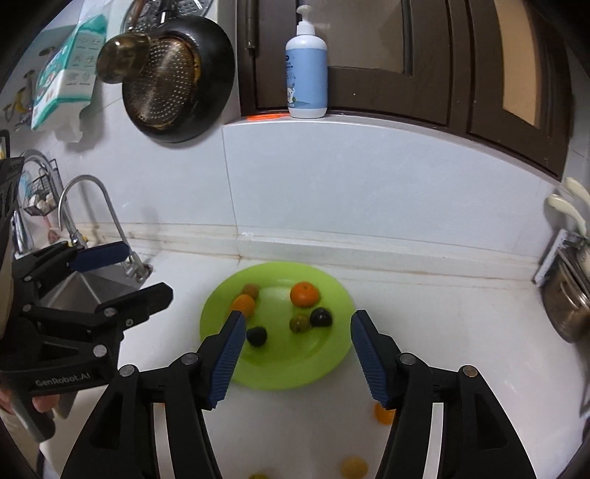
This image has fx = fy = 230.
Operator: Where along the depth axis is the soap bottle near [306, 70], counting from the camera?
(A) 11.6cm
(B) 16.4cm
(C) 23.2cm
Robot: (C) 23.2cm
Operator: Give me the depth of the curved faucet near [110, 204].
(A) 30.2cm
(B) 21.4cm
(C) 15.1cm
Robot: (A) 30.2cm
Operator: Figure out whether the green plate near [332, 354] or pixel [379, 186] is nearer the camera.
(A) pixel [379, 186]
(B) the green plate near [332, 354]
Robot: (B) the green plate near [332, 354]
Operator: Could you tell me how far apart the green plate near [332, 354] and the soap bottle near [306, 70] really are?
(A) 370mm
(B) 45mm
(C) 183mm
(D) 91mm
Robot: (A) 370mm
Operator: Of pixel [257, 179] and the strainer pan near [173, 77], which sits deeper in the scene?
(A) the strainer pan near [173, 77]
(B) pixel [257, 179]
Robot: (B) pixel [257, 179]
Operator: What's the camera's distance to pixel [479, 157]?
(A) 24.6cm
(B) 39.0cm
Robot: (A) 24.6cm
